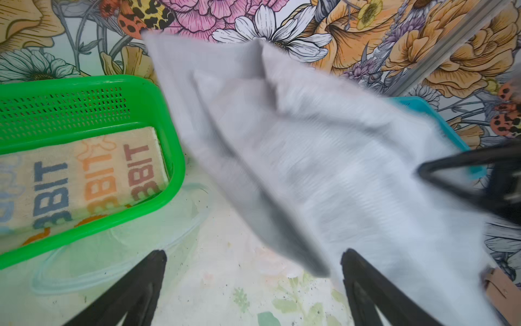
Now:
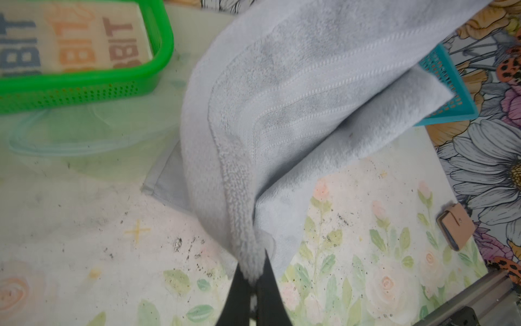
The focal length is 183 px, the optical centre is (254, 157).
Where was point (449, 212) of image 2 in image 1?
[490, 282]
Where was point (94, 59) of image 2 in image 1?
[115, 187]
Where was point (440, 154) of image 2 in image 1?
hidden
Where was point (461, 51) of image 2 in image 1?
[449, 108]
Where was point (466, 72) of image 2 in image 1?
[461, 126]
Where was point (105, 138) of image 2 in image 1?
[121, 261]
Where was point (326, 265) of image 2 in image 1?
out of view
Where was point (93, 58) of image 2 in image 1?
[114, 186]
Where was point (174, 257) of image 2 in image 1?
out of view
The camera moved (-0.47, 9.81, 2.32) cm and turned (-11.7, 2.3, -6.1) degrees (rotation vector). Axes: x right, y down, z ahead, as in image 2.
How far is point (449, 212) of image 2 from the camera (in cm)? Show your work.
Same point in image 1: (490, 282)
Lens distortion: small, but non-square pixels can throw off triangulation
Depth by eye ≈ 47.4 cm
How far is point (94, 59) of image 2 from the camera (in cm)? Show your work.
Same point in image 1: (115, 187)
Lens distortion: small, but non-square pixels can throw off triangulation
Depth by eye ≈ 27.5 cm
